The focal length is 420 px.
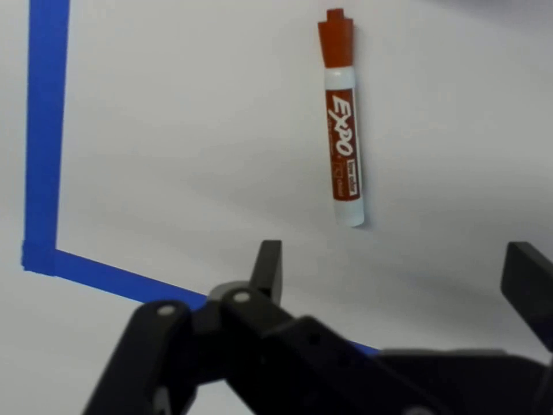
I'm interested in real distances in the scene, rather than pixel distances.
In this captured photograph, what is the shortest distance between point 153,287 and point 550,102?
0.936 ft

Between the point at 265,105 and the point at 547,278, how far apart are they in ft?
0.58

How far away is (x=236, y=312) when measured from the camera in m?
0.11

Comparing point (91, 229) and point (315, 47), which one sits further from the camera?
point (91, 229)

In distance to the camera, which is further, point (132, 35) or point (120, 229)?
point (120, 229)

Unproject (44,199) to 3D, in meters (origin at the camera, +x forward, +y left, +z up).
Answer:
(0.308, 0.160, 0.005)

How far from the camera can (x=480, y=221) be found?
254 millimetres

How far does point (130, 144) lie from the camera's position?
10.96 inches

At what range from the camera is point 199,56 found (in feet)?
0.81

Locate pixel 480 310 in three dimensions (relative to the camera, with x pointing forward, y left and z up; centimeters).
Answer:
(27.8, -13.9, -7.1)

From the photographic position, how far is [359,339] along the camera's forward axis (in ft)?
1.00

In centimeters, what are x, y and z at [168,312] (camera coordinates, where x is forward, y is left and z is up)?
(10.9, 2.7, -2.6)

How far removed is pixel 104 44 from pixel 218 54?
0.222 ft

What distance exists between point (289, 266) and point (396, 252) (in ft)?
0.24

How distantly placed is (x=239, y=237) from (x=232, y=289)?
17.1 centimetres

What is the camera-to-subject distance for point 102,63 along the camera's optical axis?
0.855 ft

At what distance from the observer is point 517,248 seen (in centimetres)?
14.4

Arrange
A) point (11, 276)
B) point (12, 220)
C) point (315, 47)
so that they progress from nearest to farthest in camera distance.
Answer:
point (315, 47) → point (12, 220) → point (11, 276)

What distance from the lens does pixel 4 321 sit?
363 mm

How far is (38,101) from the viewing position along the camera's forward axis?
27.9 cm

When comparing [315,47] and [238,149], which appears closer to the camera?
[315,47]

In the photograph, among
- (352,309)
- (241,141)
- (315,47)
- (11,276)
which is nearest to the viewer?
(315,47)
